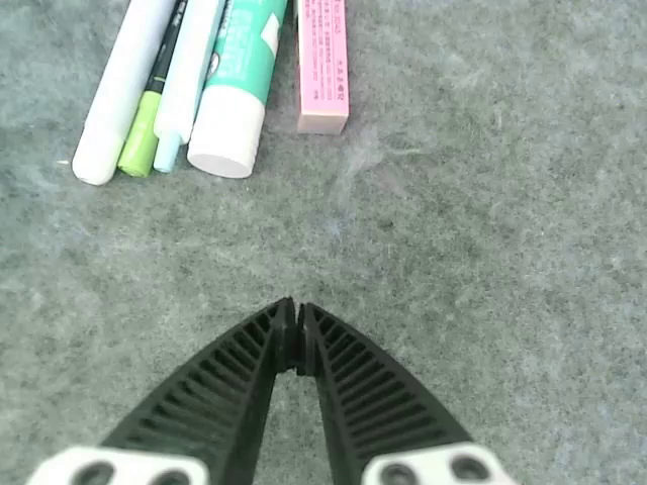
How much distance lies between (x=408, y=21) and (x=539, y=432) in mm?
153

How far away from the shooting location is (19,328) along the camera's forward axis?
13.0cm

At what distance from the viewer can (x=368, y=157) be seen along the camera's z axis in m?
0.159

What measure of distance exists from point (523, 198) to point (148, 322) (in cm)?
13.4

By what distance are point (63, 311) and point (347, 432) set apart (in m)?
0.095

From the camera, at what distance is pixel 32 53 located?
0.473 ft

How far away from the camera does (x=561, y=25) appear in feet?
0.602

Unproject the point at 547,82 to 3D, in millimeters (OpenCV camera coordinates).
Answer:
(83, -62, 177)

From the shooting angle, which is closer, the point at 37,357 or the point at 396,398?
the point at 396,398

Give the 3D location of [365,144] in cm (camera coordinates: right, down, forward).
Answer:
(1.1, -3.4, 15.9)

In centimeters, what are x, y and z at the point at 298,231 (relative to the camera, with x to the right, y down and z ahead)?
(-1.1, -0.4, 14.9)

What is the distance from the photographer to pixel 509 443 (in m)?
0.150

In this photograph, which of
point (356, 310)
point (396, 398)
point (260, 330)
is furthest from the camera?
point (356, 310)

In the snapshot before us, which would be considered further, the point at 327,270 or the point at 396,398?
the point at 327,270

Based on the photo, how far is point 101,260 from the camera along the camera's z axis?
13.7 centimetres

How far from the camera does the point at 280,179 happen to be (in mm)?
151

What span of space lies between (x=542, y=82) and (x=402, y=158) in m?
0.067

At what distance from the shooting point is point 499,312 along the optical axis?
157mm

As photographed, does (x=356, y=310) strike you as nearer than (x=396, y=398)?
No

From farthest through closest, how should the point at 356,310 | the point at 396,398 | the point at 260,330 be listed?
the point at 356,310
the point at 260,330
the point at 396,398

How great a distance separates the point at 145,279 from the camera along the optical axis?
138 millimetres

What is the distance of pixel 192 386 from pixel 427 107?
124mm

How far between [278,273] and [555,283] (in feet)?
0.321
